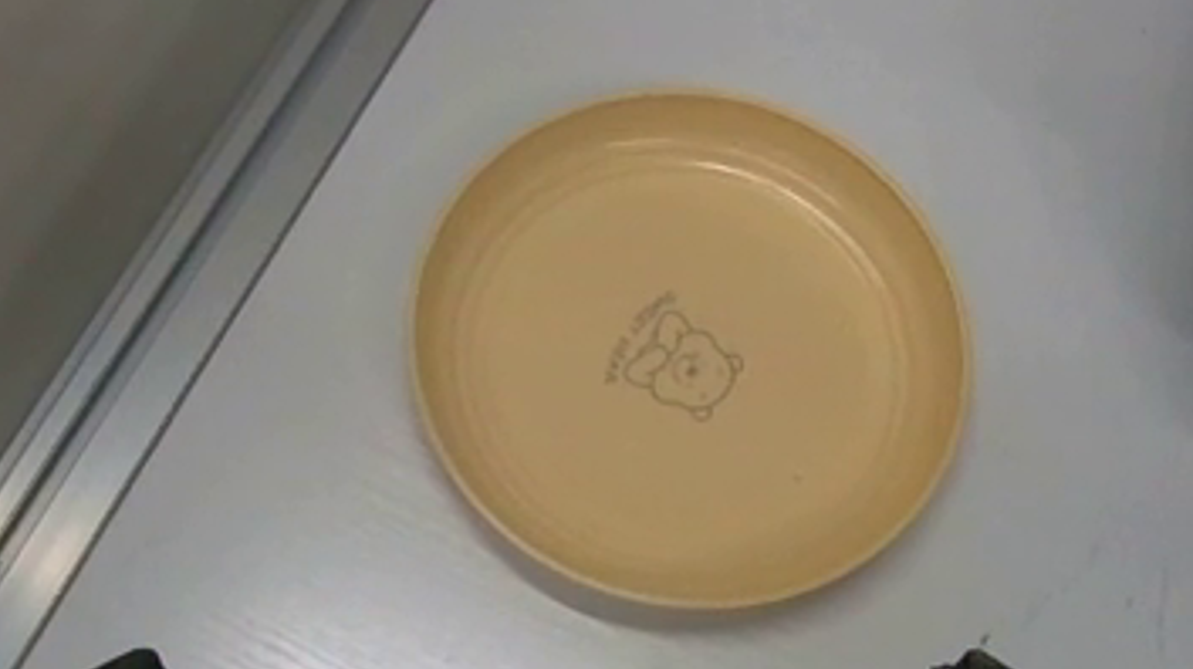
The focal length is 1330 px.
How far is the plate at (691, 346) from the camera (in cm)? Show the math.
Real span ≈ 19.6 cm
Opposite edges: (414, 349), (968, 349)
Span in pixels = 968 − 414 = 554 px
Depth = focal length × real span / span in pixels = 1330 × 19.6 / 554 = 47.1 cm
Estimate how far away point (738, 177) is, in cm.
50.0
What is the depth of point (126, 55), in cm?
46.5
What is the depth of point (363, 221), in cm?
48.9
